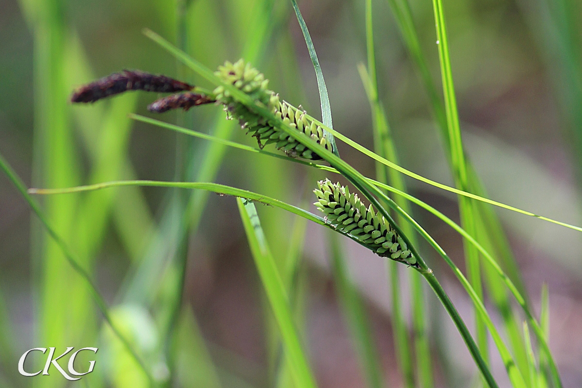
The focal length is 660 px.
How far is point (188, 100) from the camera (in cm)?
9.3
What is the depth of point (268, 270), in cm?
12.7
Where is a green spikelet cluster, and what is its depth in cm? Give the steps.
Pixel: (274, 104)
Edges: (218, 70), (320, 157)
Apparent size = √((320 − 218)² + (157 − 70)²) = 134 px
Actual size ≈ 1.9 cm
Distance = focal length × actual size / apparent size = 660 × 1.9 / 134 = 9.4 cm
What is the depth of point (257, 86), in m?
0.091
